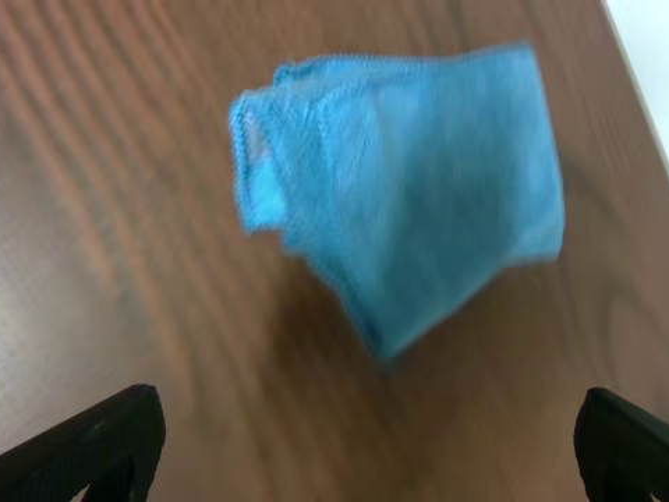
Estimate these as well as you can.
Estimate how much forward motion is left before the fingertips draw even with the sky-blue cloth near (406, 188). No need to be exact.

Roughly 0.11m.

Which vertical way does the arm shift, in its camera's picture, to aim straight at the sky-blue cloth?

Up.

